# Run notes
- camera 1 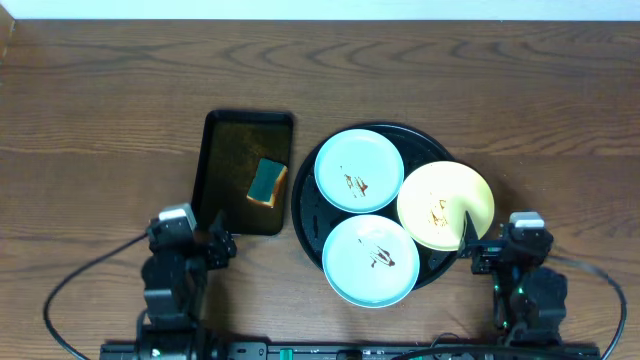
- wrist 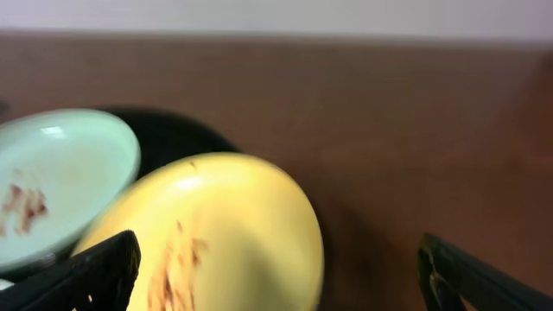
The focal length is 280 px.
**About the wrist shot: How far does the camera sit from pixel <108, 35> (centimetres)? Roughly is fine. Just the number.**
53

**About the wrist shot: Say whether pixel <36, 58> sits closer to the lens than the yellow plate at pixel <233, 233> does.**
nope

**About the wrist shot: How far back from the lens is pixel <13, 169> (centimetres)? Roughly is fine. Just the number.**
28

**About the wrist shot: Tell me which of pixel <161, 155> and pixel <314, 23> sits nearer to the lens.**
pixel <161, 155>

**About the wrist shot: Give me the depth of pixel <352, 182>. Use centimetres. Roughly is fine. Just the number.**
29

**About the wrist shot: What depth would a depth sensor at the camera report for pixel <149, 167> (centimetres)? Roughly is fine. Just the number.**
29

